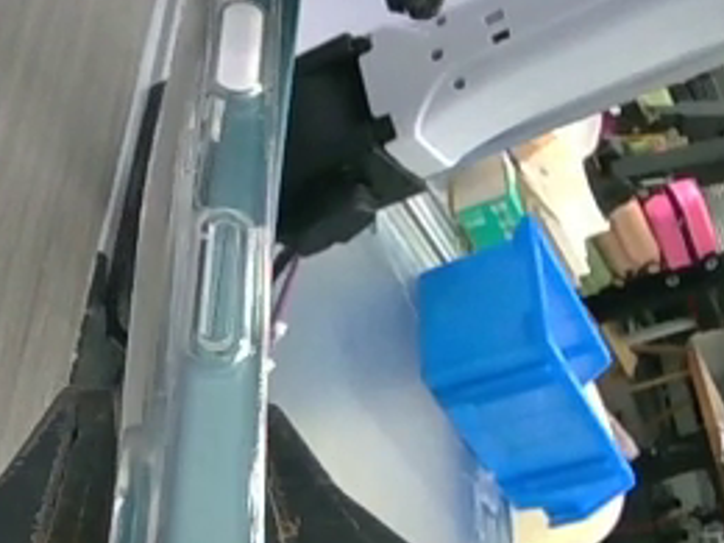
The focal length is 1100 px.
The photo places the surface at (494, 232) at a depth of one thousand two hundred one millimetres.
The photo places the surface at (664, 123) at a depth of one thousand five hundred twenty-four millimetres.
The photo places the surface at (444, 499) at a depth of eight hundred ninety-three millimetres.
The photo places the surface at (533, 321) at a depth of eight hundred ninety-five millimetres.
The photo places the surface at (477, 263) at a depth of nine hundred seventy millimetres.
The photo places the surface at (355, 427) at a depth of seven hundred sixty-nine millimetres.
